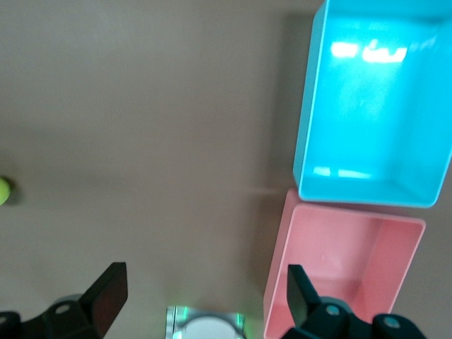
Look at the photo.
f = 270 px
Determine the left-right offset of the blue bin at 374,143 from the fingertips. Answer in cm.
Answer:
Right 25.6 cm
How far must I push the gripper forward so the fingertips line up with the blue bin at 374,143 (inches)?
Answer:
11.5 in
